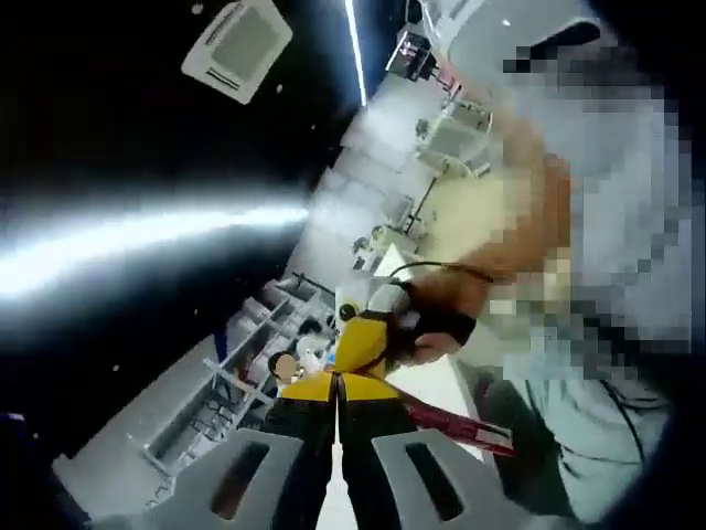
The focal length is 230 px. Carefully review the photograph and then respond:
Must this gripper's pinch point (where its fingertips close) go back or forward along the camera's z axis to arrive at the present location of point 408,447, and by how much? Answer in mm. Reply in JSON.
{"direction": "back", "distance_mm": 73}

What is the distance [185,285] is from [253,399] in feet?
5.43

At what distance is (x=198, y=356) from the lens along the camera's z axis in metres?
2.97

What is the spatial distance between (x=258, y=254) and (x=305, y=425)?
4.53 m

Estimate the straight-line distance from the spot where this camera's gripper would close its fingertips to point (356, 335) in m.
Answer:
0.02

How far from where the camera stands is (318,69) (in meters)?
2.33

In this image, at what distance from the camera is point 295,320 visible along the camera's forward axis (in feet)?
14.00

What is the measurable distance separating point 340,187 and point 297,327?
3.07 meters

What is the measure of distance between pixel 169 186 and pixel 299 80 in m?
2.05

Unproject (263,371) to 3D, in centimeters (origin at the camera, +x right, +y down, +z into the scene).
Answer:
(-115.8, 144.6, 287.2)

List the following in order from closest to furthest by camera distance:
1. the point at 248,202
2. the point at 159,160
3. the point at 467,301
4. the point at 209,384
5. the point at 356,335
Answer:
the point at 356,335 < the point at 467,301 < the point at 159,160 < the point at 209,384 < the point at 248,202

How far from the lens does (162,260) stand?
1.90m

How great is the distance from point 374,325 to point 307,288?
239.1 centimetres

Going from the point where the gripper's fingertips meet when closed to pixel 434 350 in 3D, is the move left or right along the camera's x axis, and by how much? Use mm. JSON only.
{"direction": "right", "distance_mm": 83}

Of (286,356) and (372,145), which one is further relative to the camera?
(372,145)

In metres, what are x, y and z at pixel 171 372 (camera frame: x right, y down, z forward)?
(-2.517, 1.511, 2.388)

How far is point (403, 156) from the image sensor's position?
430.4 centimetres

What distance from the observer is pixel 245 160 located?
2438 mm

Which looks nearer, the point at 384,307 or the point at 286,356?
the point at 384,307

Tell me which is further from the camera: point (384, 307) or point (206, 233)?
point (206, 233)

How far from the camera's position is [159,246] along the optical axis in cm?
177.7

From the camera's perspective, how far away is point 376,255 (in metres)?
3.52

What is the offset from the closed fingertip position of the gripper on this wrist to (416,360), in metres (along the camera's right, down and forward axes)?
(0.067, 0.035, 0.072)

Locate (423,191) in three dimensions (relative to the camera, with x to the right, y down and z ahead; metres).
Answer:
(1.578, -1.561, 4.418)

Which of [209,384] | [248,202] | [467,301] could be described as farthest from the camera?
[248,202]

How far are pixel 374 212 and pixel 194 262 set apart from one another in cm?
361.8

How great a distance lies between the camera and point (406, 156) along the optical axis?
14.057 ft
